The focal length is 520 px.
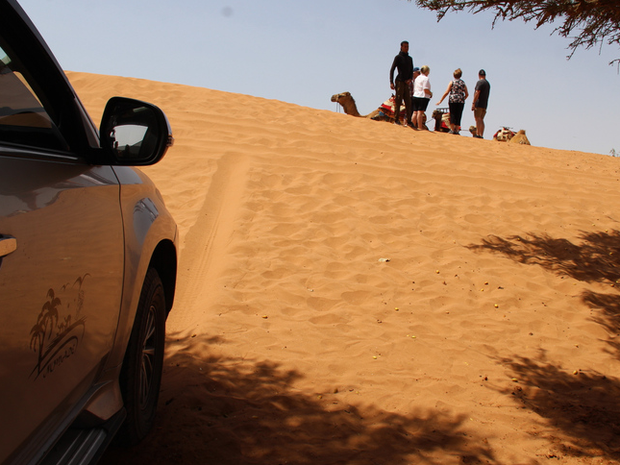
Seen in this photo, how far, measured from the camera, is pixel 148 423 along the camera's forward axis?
261 centimetres

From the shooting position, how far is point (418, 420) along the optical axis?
3215 millimetres

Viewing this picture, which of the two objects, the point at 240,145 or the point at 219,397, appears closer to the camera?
the point at 219,397

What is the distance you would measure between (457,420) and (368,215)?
4531 mm

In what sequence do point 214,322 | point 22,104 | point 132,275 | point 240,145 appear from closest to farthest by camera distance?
point 22,104 < point 132,275 < point 214,322 < point 240,145

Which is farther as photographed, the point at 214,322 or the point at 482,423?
the point at 214,322

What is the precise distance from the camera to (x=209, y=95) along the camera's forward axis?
1271 cm

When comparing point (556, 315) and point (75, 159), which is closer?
point (75, 159)

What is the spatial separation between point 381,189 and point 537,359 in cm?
468

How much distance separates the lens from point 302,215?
7.26 m

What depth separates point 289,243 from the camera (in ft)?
20.8

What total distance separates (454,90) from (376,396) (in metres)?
11.1

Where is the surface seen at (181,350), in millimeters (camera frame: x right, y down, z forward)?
(-1000, 913, 3980)

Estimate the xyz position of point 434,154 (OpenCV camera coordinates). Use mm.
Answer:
(2604, -1634, 10816)

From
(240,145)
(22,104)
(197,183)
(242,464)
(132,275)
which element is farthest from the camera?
(240,145)

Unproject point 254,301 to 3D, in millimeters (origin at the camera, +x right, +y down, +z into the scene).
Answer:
(-534, 657, 4924)

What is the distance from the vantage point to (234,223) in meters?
6.87

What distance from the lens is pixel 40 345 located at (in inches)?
53.7

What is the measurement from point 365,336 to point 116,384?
8.93 feet

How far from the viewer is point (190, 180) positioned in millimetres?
8447

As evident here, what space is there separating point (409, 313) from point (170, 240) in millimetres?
2898

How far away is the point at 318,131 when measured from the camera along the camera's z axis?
1125 centimetres

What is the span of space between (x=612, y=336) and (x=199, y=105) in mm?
9645
